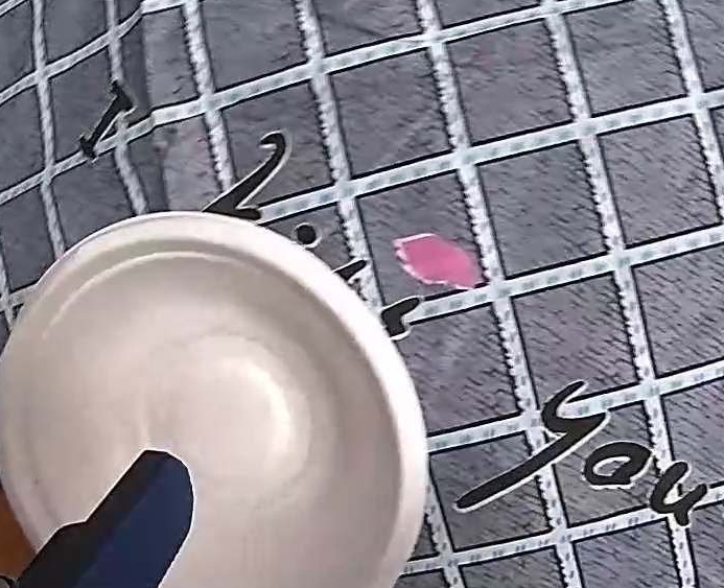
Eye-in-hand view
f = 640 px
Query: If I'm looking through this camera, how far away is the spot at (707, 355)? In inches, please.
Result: Around 8 inches
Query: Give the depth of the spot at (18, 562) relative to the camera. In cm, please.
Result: Around 26 centimeters
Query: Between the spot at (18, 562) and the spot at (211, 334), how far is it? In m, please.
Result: Around 0.18 meters
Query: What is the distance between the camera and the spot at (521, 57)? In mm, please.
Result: Around 201 millimeters
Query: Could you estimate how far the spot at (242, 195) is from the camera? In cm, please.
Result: Around 23 centimeters
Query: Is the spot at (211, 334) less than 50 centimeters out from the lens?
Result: Yes
